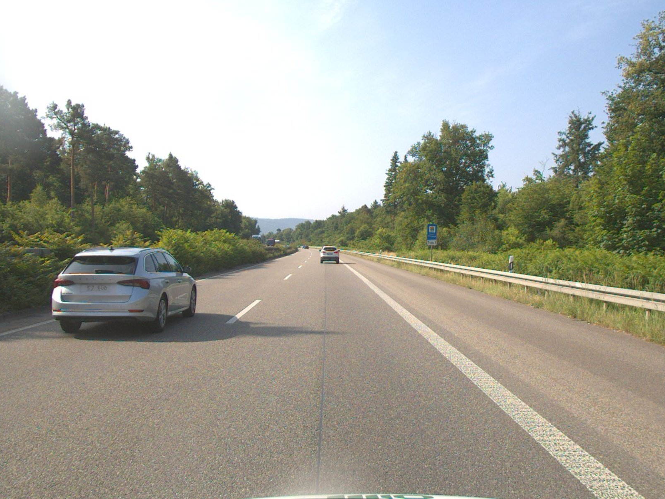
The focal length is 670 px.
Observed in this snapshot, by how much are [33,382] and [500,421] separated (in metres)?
5.07

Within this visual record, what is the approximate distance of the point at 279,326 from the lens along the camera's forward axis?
1288 cm

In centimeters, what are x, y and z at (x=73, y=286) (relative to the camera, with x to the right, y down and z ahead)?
(-361, 49, 942)

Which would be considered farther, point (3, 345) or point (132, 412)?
point (3, 345)

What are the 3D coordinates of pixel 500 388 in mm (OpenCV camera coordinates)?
(1829, 1440, 7300)

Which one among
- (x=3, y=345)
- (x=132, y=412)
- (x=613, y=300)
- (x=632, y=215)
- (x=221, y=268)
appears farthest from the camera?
(x=221, y=268)

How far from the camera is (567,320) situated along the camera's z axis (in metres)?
14.5

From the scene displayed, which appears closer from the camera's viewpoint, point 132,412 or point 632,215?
point 132,412

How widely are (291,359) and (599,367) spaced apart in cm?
405

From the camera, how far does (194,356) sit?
9.33 meters

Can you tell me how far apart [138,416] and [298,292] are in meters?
16.5

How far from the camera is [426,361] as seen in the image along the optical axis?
9.01m

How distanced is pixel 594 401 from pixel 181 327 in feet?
26.6

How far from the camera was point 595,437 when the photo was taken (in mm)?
5454

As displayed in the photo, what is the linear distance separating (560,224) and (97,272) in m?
69.8

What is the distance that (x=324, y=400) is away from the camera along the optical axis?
6692mm

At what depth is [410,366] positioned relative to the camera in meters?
8.70

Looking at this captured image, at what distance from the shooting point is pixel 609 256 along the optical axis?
18783 mm

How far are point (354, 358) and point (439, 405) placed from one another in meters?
2.82

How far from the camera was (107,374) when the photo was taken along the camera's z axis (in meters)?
8.13

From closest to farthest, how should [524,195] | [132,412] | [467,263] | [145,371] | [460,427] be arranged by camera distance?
1. [460,427]
2. [132,412]
3. [145,371]
4. [467,263]
5. [524,195]

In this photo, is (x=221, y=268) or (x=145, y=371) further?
(x=221, y=268)

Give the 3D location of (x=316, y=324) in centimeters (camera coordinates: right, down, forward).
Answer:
(-33, 141, 1335)
